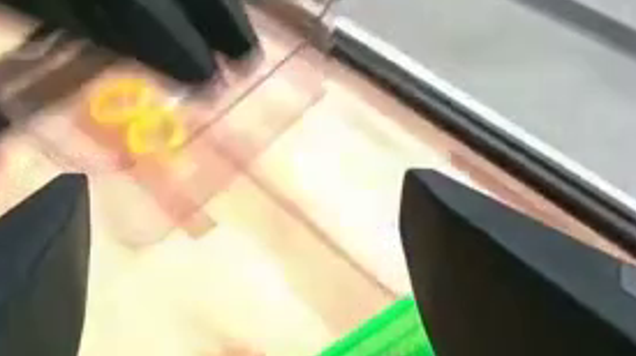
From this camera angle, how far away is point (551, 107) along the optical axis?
1805 mm

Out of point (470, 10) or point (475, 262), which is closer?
point (475, 262)

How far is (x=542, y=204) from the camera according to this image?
577mm

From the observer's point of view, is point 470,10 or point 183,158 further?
point 470,10

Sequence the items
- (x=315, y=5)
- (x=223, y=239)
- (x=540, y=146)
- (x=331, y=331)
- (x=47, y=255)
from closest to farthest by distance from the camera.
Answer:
(x=47, y=255)
(x=331, y=331)
(x=223, y=239)
(x=540, y=146)
(x=315, y=5)

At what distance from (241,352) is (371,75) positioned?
0.269 metres

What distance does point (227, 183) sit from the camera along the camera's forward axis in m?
0.592

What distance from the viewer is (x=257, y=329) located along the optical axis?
51.9 centimetres

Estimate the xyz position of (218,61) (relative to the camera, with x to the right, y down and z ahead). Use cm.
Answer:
(-3.2, -3.8, 24.0)

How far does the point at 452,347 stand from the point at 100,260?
1.601 feet

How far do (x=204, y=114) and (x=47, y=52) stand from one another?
0.163 m

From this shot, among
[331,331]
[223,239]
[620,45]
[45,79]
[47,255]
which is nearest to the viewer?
[47,255]

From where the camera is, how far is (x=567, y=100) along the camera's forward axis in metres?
1.814

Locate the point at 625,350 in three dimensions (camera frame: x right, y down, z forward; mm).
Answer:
(25, 14, 68)

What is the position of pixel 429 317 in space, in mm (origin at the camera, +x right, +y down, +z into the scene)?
(14, 18, 104)

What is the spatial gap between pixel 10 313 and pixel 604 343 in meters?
0.053

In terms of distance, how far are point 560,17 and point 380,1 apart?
1.475 feet

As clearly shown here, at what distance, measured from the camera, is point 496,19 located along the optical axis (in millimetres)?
1996

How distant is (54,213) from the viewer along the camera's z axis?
0.087 m

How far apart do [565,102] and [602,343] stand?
1.825m

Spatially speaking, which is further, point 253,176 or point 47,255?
point 253,176

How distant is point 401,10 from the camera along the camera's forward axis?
6.646 feet

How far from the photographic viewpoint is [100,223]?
570mm
